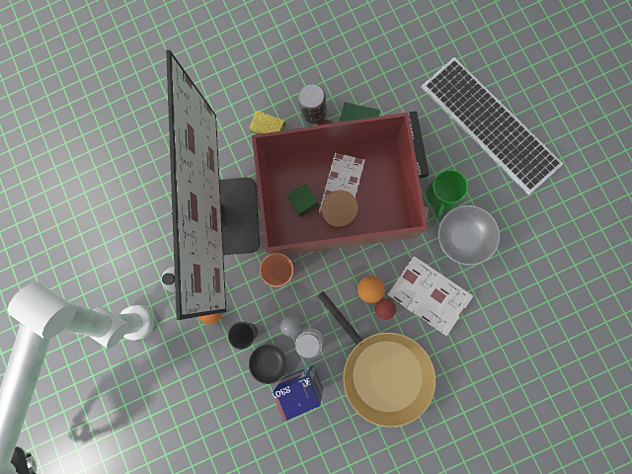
(1) I want to know how far the mug located at [446, 190] is from the camera. I need it in meters. Just the number.
Solution: 1.25
(2) Please determine how far apart the pan located at [385, 375] and the mug located at [446, 190] are. I need it in meters. Just the number.
Solution: 0.54
(3) Depth of the point at [453, 113] from the viewer (meters)? Just the number.
Solution: 1.26
(4) What's the distance from my viewpoint to the pan located at [385, 375] (meters)? Just the number.
Solution: 1.20
(5) Estimate the distance from the camera to the ball located at [290, 325]. I need it in meters. Just the number.
Solution: 1.18
(6) What distance is the point at [402, 346] from the camera at (meters)? Just the number.
Solution: 1.20
(7) i need the depth for the point at [114, 356]
I need it in meters. Just the number.
Solution: 1.25
